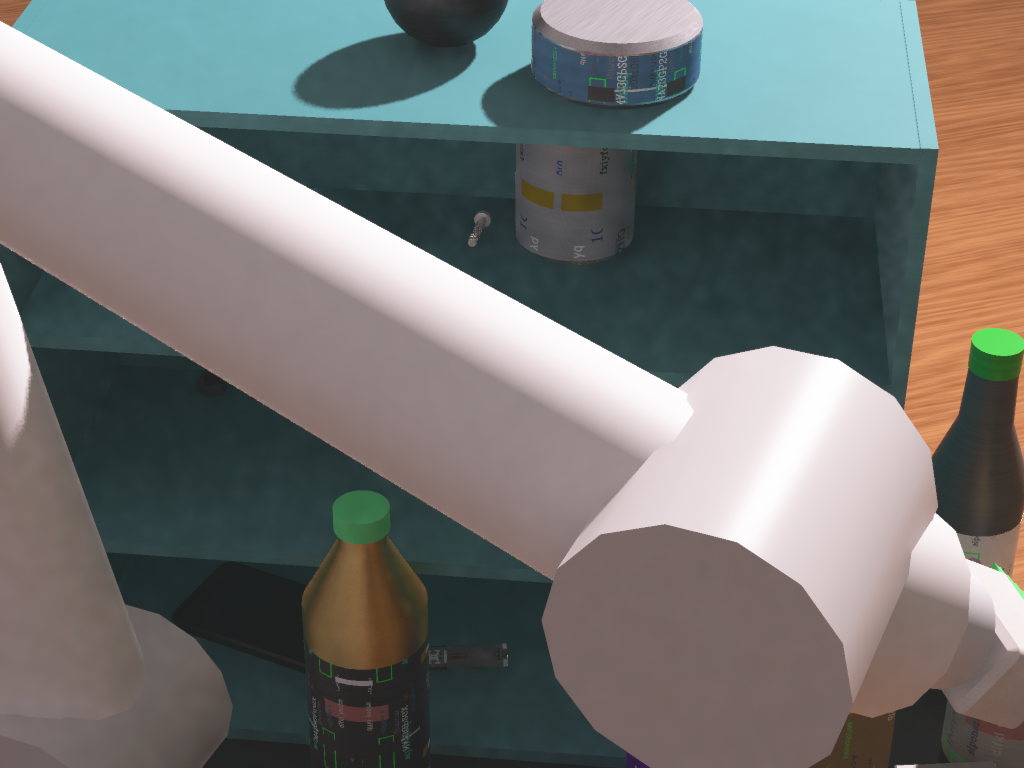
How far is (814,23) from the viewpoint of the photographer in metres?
1.114

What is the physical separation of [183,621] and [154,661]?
22.3cm

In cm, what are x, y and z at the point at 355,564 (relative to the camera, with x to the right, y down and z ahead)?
(-8.2, 9.5, 109.8)

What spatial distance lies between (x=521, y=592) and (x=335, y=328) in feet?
2.078

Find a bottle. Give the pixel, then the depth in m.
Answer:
(366, 646), 1.104 m

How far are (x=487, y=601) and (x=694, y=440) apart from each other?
675mm

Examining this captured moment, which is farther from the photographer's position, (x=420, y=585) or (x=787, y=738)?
(x=420, y=585)

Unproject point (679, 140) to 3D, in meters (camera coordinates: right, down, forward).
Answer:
(0.080, -0.117, 1.001)

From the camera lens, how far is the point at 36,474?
99.5cm

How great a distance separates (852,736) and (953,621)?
340mm

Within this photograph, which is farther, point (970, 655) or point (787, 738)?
point (970, 655)

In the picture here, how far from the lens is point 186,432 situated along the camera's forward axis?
126.1 centimetres

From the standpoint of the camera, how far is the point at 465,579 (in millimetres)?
1360

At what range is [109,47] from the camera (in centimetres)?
108.1

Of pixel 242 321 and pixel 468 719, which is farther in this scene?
pixel 468 719

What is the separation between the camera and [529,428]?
70.1 cm

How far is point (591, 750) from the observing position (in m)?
1.226

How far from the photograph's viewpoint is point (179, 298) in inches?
30.42
